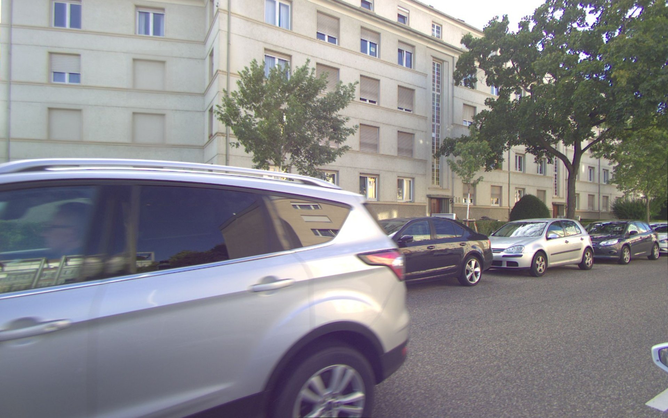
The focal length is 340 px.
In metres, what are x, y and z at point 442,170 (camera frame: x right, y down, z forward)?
(8.10, -2.98, 26.20)

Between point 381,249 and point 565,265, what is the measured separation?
1038cm

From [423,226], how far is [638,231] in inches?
560

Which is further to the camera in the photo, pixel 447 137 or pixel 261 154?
pixel 447 137

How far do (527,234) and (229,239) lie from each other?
8698 millimetres

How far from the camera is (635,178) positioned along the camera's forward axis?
24.7 m

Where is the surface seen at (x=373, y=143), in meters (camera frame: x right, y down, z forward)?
(2.45, -4.28, 22.57)

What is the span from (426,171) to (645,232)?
544 inches

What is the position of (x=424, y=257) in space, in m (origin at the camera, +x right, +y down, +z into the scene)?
(0.63, 0.31, 2.44)

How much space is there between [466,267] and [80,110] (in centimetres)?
2192

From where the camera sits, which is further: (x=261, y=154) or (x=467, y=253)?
(x=261, y=154)

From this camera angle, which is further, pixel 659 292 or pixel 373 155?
pixel 373 155

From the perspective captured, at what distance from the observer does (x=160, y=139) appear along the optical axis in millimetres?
20176

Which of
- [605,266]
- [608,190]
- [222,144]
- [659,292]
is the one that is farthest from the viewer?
[608,190]

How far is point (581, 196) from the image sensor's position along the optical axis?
3780 cm

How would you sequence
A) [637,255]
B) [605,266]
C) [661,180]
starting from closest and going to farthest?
[605,266] < [637,255] < [661,180]

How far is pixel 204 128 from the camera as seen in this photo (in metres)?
19.8

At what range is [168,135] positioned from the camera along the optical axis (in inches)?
789

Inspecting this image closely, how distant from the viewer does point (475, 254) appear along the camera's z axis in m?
7.57

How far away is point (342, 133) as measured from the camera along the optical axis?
10.4 m

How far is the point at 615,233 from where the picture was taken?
11.6 m

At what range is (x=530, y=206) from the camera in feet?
75.6

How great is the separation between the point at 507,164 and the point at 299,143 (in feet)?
81.1
